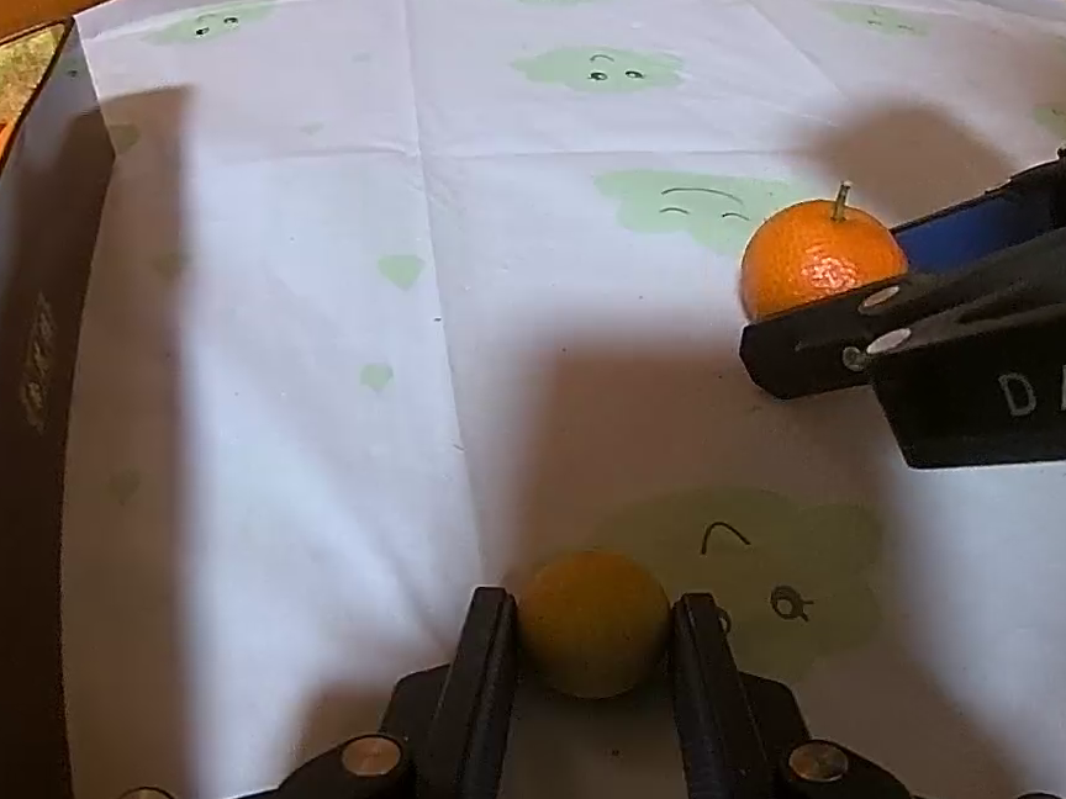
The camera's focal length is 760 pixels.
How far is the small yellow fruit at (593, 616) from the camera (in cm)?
11.9
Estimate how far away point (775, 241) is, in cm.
16.0
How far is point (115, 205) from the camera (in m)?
0.197
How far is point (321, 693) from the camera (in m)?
0.116
